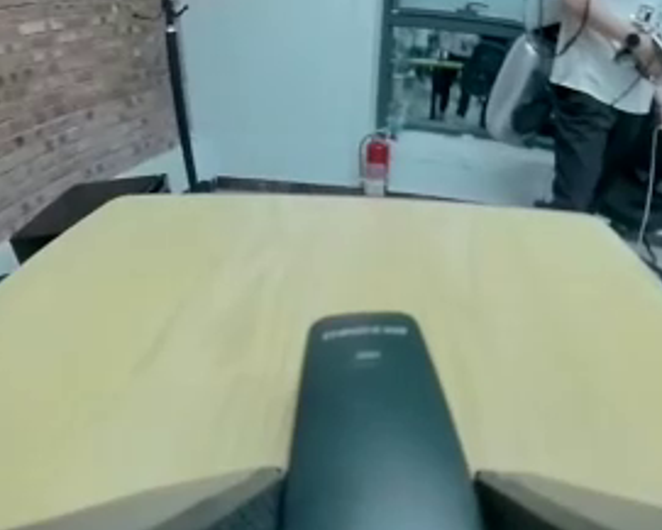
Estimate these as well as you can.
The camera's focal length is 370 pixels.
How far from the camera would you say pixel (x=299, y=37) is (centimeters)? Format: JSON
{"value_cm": 187.6}
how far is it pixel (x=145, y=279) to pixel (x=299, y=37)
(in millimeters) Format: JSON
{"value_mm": 2017}
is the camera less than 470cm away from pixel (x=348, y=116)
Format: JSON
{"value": true}
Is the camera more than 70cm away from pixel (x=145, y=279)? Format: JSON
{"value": false}
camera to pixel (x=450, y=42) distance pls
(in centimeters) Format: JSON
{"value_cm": 194.3}
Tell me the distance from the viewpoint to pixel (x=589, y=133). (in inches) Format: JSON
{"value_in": 40.0}
